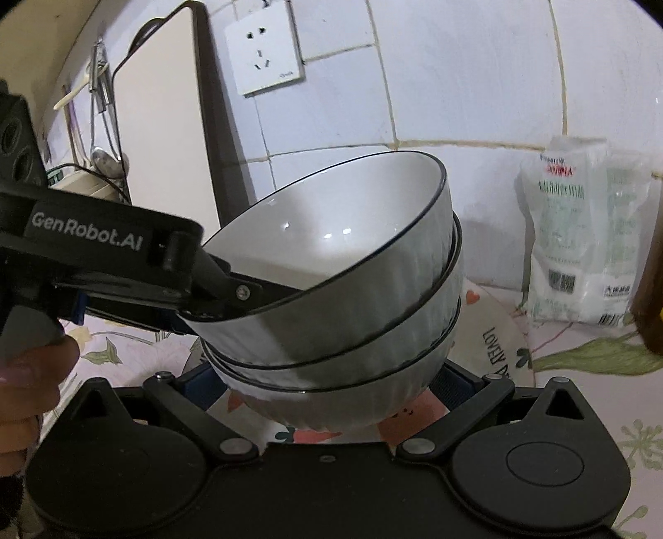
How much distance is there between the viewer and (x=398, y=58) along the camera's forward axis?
0.200m

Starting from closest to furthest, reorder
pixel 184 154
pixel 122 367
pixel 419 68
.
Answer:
1. pixel 419 68
2. pixel 122 367
3. pixel 184 154

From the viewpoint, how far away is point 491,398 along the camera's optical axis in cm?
7.2

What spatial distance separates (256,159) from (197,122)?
0.088m

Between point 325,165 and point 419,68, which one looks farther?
point 325,165

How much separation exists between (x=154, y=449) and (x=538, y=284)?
10.06 inches

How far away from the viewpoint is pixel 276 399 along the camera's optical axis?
0.088 metres

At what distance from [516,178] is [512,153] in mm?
21

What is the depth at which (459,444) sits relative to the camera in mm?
58

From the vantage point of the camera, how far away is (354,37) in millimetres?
204

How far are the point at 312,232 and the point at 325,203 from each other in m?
0.017

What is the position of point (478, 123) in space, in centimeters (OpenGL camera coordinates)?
(12.2, 13.2, -20.2)

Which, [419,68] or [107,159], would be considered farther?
[107,159]

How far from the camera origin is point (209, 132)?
30.8cm

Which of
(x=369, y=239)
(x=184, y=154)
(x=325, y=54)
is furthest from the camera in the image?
(x=184, y=154)

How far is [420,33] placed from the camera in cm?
17.7

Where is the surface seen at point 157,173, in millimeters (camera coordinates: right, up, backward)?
(-252, 169, -386)

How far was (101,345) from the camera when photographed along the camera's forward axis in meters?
0.297

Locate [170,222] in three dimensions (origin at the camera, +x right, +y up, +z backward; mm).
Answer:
(-38, 16, -68)

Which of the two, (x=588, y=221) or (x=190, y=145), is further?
(x=190, y=145)

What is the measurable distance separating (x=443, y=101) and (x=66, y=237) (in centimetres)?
26.0

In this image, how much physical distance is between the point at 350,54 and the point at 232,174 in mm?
221

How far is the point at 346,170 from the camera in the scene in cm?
15.2
